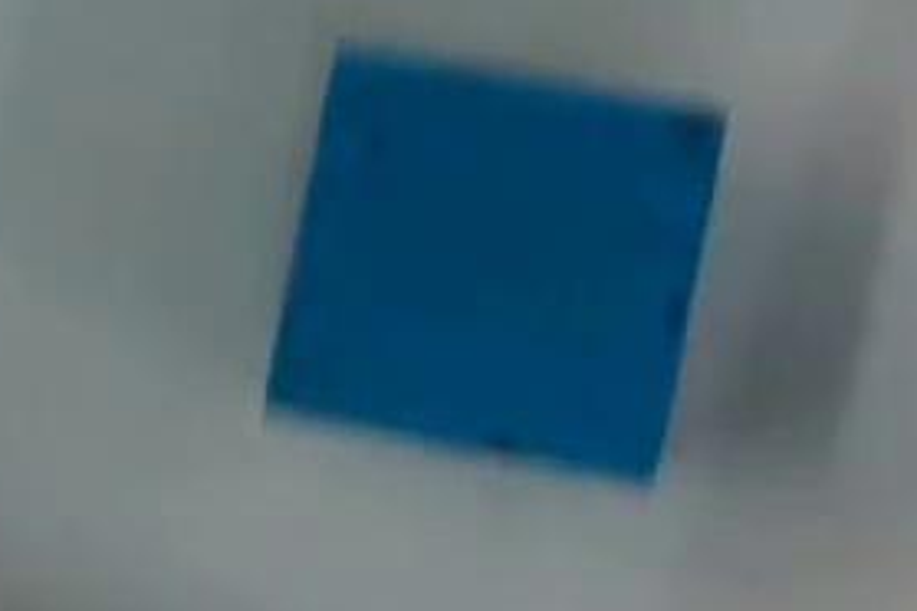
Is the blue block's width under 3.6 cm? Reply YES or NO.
NO.
